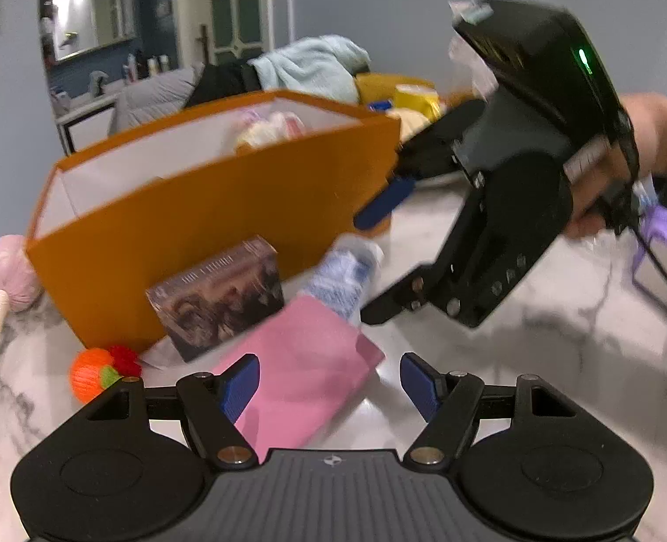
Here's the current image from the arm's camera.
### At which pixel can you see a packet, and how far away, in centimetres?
x=345, y=277, 24.1cm

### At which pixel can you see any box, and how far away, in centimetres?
x=209, y=233, 20.9cm

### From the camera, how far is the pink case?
18.6cm.

